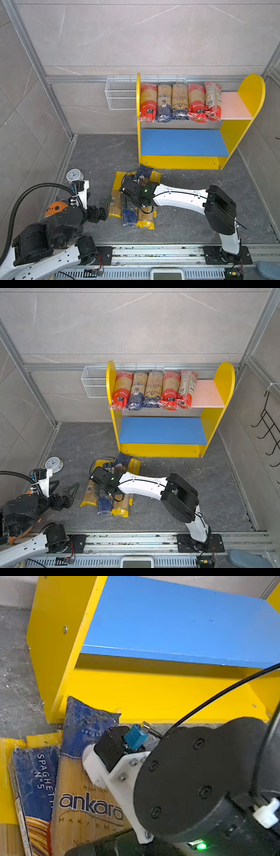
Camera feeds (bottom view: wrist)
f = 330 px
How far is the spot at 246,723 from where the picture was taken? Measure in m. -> 0.162 meters.
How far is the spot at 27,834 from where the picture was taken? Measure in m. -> 0.321 meters.
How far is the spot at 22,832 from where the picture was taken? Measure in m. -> 0.328 meters.
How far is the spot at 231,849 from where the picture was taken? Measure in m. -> 0.160 meters.
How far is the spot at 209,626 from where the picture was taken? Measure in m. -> 0.601 meters.
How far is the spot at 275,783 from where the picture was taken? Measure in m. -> 0.145 meters.
